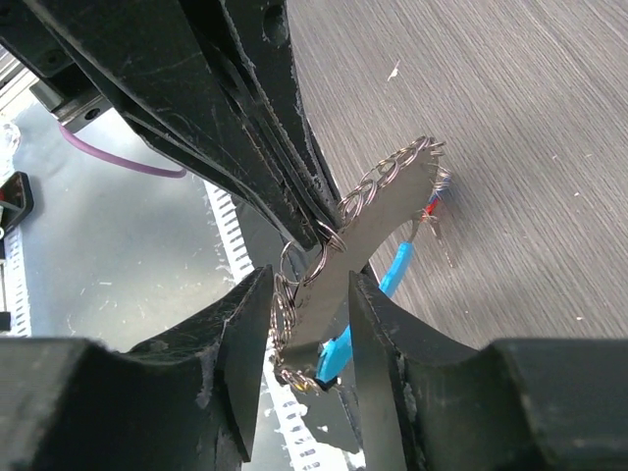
d_depth(point (80,335), point (268,251)) ... 8.9cm
straight-line distance point (268,251) to point (558,301) ... 25.8cm
camera range to point (558,301) ... 28.6cm
estimated depth of point (516,298) ... 29.8cm
